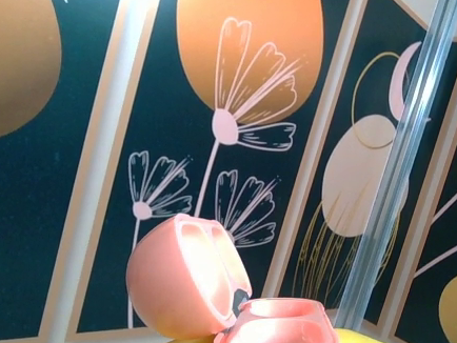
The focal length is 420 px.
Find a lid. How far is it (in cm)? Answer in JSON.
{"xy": [189, 286], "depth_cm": 7.5}
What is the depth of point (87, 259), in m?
0.497
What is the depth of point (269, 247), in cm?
70.5
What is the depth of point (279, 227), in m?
0.710
